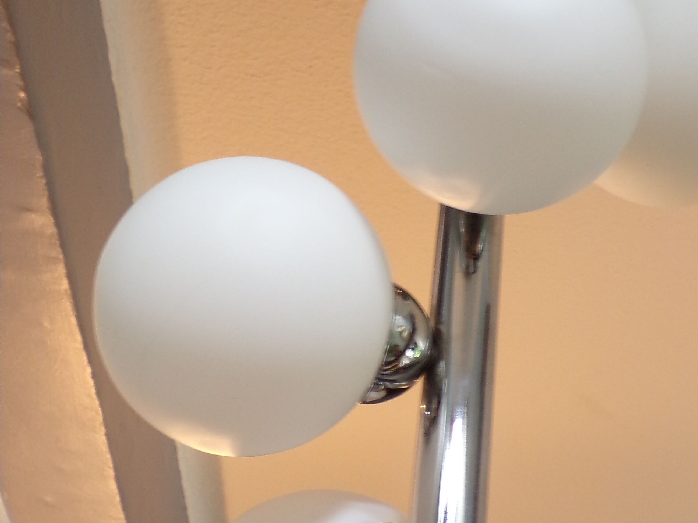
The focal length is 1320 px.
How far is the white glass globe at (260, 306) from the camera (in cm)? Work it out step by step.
Edge pixels: (92, 306), (392, 306)
Actual size: about 14.6 cm
Size in pixels = 392 - 92 = 300 px
Depth = focal length * actual size / size in pixels = 1320 * 14.6 / 300 = 64.2 cm
